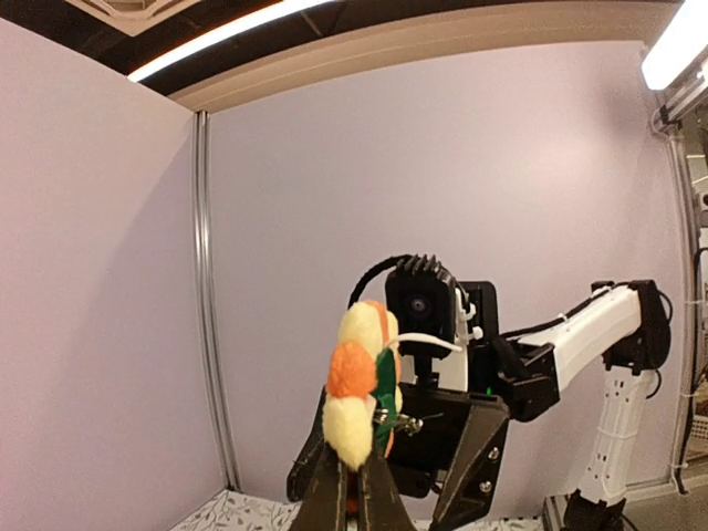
Question: depth of the spot at pixel (x=354, y=335)
Measure in cm.
Answer: Roughly 9.5cm.

Question: Of the spot at pixel (x=575, y=498) and the spot at pixel (x=158, y=457), which one is farther from the camera?
Answer: The spot at pixel (x=158, y=457).

Question: From the camera's point of view, is the spot at pixel (x=502, y=467) more than 130cm away? (Y/N)
Answer: N.

